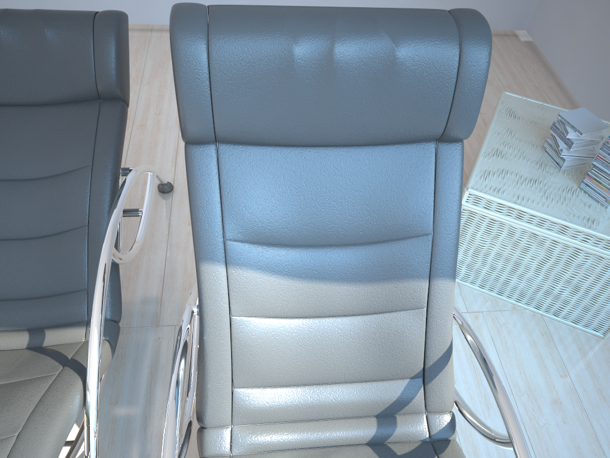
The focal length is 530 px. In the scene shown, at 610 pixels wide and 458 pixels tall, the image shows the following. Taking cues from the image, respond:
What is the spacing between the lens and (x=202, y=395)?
1379mm

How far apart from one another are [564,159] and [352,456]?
1372 millimetres

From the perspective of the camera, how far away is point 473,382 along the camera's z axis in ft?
6.49

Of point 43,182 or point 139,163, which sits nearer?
point 43,182

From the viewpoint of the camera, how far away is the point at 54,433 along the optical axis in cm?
111

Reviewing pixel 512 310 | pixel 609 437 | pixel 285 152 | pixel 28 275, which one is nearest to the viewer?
pixel 285 152

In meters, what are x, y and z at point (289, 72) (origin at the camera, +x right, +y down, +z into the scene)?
(-0.04, -0.35, 1.18)

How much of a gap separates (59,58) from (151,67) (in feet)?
5.26

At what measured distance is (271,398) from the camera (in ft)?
4.66

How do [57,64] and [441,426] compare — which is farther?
[57,64]

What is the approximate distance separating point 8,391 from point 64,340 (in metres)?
0.34

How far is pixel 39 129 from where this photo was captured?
1764mm

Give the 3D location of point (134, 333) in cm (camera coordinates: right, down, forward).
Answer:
(-65, 40, 203)

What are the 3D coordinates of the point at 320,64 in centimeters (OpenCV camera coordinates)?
(4, -37, 118)

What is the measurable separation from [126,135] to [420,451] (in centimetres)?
217

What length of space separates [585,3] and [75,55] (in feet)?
9.54

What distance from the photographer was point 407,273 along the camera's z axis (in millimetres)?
1380

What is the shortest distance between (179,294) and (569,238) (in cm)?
150

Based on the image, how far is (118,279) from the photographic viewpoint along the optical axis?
169cm

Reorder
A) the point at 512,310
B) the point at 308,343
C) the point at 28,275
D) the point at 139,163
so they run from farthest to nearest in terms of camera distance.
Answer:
the point at 139,163 > the point at 512,310 > the point at 28,275 > the point at 308,343

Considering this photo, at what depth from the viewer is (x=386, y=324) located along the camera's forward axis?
142cm

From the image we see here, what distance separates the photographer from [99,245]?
5.50ft
